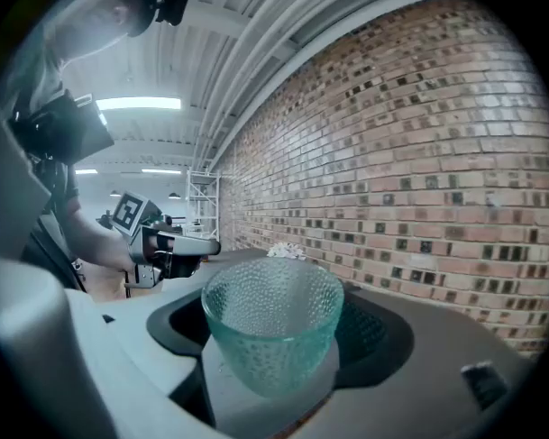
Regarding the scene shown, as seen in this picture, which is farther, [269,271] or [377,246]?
[377,246]

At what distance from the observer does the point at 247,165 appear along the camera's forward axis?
4.966ft

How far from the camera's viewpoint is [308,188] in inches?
31.82

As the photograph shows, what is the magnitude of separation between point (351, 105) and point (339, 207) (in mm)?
551

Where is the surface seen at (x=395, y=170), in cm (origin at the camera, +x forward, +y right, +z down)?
(42.6, 48.8, -19.5)

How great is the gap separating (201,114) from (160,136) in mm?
1517

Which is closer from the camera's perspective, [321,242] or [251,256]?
[321,242]

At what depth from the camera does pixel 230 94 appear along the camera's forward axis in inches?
46.49

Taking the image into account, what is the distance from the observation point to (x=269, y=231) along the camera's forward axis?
1161mm

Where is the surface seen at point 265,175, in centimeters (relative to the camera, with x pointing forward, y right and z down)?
(120.0, -8.2, -40.2)

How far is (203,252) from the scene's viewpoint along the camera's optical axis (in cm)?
20.2

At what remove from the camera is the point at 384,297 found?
0.44 m

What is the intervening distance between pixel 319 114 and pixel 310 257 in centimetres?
88.8

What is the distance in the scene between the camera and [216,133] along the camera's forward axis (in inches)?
79.52

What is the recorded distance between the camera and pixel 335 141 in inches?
24.96

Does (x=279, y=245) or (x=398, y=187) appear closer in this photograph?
(x=398, y=187)

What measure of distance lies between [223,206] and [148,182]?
3.31 m
